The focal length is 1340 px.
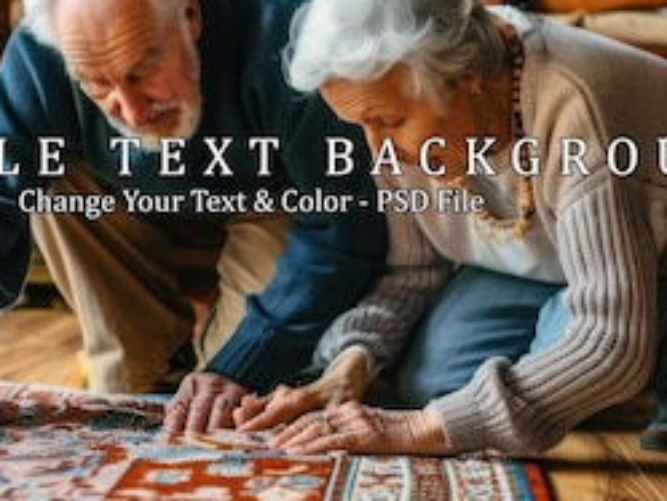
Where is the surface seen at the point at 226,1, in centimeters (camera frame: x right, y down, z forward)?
(-15, -35, 189)

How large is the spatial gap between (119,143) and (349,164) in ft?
1.26

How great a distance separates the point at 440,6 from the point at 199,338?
113 centimetres

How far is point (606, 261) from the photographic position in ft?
5.00

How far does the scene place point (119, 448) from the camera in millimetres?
1687

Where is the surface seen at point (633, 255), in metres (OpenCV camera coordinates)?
(0.34, 0.01, 1.53)

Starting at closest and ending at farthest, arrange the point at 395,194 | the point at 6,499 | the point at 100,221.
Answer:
the point at 6,499, the point at 395,194, the point at 100,221

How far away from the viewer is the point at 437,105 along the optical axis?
1.51m

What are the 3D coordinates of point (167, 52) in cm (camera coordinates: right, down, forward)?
(-21, -26, 172)

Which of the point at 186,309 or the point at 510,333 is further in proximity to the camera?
the point at 186,309

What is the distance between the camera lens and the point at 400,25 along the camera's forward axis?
146 cm

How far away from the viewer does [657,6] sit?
3.58 m

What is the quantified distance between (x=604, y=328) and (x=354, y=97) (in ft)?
1.25

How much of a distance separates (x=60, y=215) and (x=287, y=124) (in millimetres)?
568

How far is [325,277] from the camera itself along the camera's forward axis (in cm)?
184

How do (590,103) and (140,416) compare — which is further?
(140,416)

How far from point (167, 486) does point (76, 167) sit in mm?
819

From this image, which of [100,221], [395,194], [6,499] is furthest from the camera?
[100,221]

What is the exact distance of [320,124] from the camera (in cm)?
181

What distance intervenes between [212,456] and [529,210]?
1.62ft

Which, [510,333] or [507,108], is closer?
[507,108]

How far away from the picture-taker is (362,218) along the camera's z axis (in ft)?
6.09

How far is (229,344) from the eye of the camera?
6.02ft
